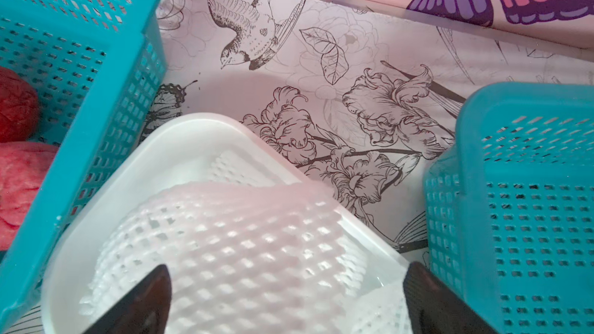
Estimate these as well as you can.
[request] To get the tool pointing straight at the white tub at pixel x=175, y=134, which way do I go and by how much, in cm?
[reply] left: 8.0, then up: 1.0
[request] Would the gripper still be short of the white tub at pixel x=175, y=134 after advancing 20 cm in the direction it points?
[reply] No
